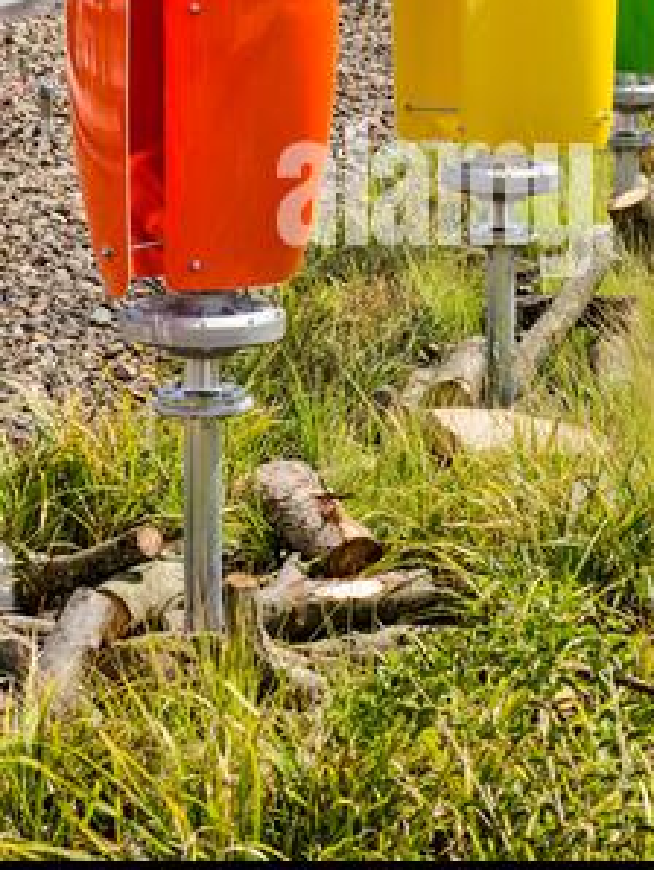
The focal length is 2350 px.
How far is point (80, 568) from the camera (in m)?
3.490
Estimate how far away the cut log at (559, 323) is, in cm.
493.0
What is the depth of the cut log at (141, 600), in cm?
331.2
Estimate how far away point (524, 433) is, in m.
3.891
